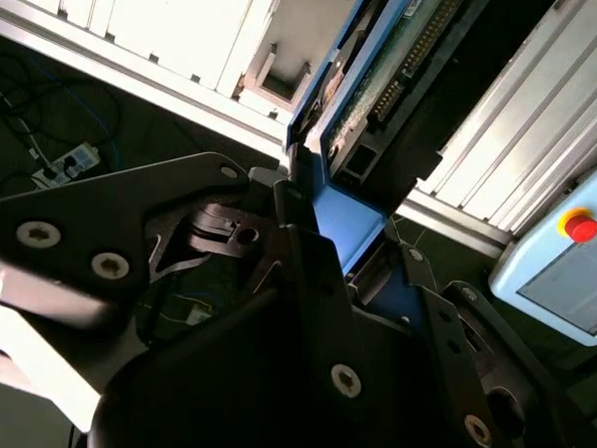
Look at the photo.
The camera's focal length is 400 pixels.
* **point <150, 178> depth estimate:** 0.092 m
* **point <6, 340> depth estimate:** 0.068 m
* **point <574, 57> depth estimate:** 0.372 m
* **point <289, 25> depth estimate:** 0.340 m
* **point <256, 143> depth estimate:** 0.404 m
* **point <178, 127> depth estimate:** 1.241 m
